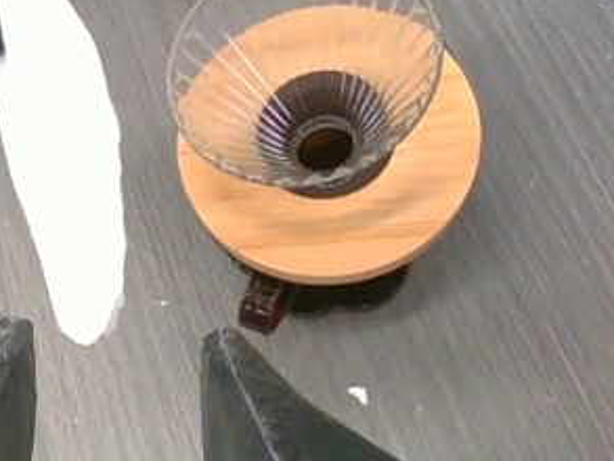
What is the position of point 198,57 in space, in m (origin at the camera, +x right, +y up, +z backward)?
(-0.042, 0.065, -0.339)

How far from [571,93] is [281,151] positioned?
0.175 m

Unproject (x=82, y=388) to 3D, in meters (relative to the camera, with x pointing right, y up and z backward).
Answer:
(-0.112, -0.079, -0.439)

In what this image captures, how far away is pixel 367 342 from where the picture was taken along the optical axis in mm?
439

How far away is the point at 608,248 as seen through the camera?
44.9 cm

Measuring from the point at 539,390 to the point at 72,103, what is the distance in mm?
301

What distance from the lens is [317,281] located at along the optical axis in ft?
1.168

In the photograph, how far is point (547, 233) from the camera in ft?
1.486

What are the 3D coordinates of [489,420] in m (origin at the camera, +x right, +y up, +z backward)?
(0.078, -0.084, -0.425)

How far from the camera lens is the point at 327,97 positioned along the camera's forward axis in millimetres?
379

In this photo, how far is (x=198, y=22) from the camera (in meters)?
0.337

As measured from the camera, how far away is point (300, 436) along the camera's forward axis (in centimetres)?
9.7

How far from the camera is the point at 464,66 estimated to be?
0.486m

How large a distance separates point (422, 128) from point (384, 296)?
104 millimetres

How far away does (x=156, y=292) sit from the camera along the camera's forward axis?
454mm
